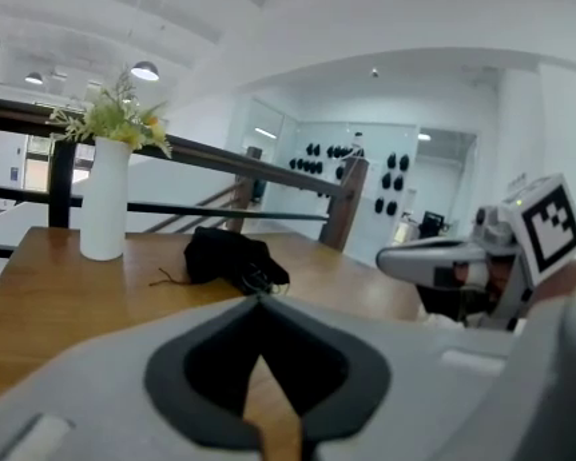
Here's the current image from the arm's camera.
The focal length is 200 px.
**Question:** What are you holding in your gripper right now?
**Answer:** Nothing

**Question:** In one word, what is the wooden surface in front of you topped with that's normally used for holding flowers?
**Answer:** Vase

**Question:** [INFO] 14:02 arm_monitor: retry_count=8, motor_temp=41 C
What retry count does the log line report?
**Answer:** The log line reports a retry count of 8.

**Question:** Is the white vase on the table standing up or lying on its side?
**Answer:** The white vase is standing upright.

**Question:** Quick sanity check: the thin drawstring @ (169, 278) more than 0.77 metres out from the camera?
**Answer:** no

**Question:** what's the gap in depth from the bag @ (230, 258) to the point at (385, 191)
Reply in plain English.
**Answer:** Estimated 3.267 metres.

